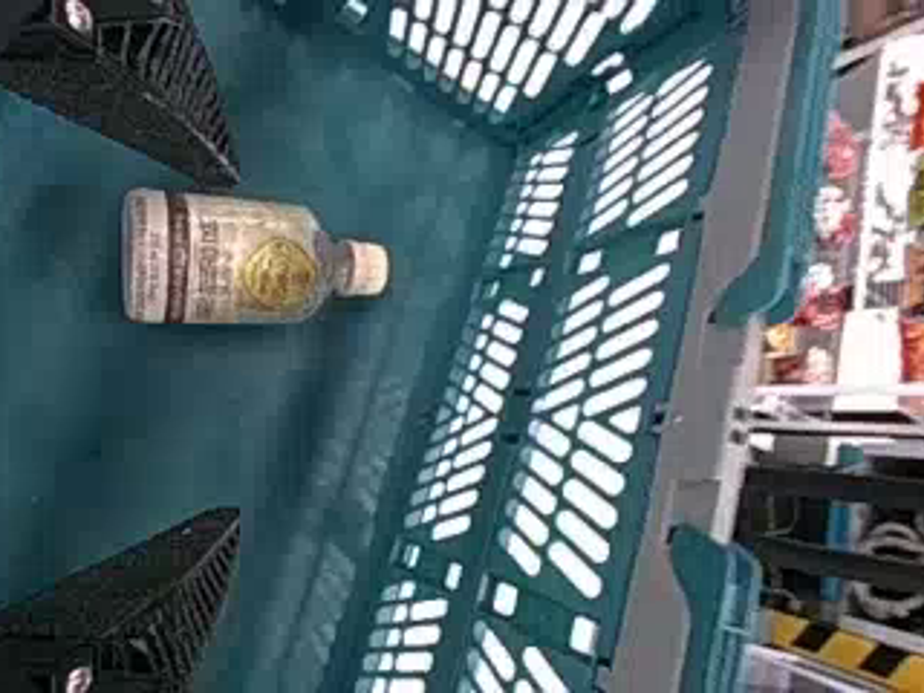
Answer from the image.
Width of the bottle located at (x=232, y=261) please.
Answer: roughly 2.3 inches
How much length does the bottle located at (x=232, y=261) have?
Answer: roughly 5.2 inches
